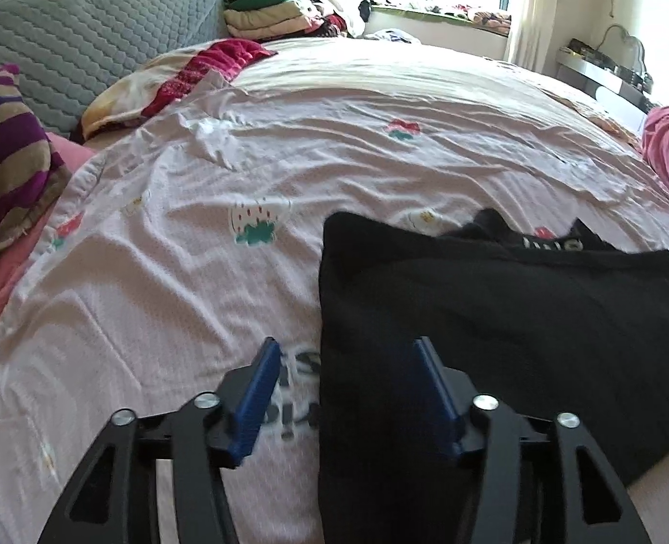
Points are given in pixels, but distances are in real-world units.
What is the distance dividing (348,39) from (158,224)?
1.450 metres

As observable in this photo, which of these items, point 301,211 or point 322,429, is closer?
point 322,429

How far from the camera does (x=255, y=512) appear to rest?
0.359 ft

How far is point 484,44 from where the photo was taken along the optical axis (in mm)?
1836

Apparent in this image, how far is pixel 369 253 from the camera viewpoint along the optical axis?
188 mm

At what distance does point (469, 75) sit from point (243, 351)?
0.992m

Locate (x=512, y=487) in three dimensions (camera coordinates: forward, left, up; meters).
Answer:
(0.041, -0.036, -0.045)

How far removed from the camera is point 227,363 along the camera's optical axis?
173mm

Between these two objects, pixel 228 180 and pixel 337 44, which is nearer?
pixel 228 180

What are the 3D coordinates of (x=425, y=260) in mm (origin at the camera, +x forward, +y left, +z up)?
(193, -61, 8)

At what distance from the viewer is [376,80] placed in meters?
0.585

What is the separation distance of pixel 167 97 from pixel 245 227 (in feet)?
1.568

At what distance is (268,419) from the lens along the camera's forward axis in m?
0.147

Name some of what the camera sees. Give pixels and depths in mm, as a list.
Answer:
- pale pink strawberry-print bedsheet (176, 278): 215 mm

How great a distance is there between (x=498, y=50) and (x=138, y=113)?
2907mm

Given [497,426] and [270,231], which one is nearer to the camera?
[497,426]

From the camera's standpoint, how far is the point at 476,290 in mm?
175

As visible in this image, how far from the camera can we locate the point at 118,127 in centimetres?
45.2
